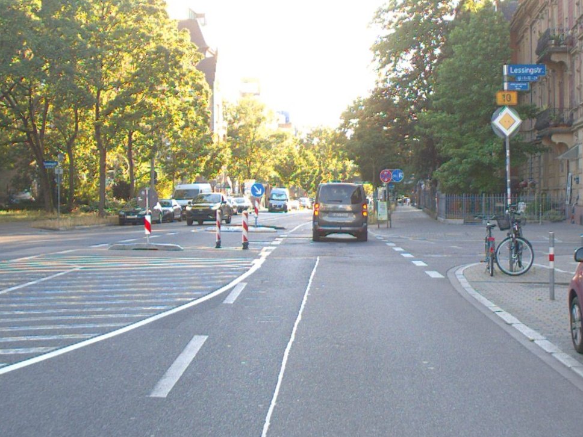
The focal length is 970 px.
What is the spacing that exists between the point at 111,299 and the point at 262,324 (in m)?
3.16

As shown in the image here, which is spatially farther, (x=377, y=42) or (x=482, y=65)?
(x=377, y=42)

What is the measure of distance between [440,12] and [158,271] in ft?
131

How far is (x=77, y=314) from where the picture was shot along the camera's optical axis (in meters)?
11.9

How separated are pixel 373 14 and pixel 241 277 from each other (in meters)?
49.4

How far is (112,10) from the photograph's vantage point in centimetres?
5708

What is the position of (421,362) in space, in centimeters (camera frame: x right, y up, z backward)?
(120, -125, -890)

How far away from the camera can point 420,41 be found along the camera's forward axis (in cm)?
5640

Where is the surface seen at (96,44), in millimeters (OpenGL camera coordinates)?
(-10135, 8641, -51161)

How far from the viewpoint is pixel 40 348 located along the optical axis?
947 centimetres

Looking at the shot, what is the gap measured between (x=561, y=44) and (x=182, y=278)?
1292 inches

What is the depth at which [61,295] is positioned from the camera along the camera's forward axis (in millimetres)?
14386

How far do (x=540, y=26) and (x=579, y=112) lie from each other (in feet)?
42.2

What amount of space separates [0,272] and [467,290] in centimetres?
867

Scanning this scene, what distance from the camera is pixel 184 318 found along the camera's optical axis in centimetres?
1169

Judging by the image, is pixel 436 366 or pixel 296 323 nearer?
pixel 436 366

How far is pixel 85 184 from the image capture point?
6933 centimetres

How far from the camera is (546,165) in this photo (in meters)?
52.5

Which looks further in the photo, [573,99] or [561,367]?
[573,99]

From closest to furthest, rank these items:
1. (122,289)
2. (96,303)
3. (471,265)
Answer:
1. (96,303)
2. (122,289)
3. (471,265)

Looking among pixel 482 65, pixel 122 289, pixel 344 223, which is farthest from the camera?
pixel 482 65

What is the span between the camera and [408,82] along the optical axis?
193 feet

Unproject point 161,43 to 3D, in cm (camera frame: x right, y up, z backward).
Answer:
(-669, 863, -5048)
